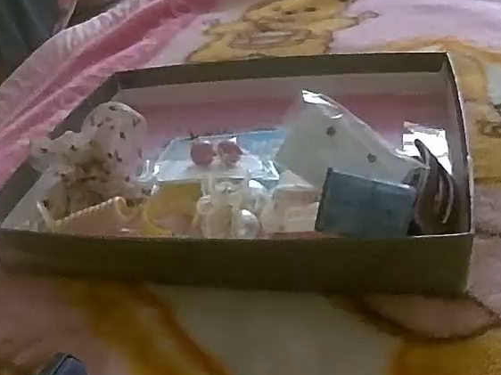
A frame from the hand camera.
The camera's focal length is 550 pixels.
If the small blue box at (357, 206) were pushed to the left in the image, would it end up nearer the photo's centre?
(A) no
(B) yes
Answer: (B)
The shallow box at (386, 89) would end up on which side, right or left, if the picture were turned through 180°?
(A) left
(B) right
Answer: (A)
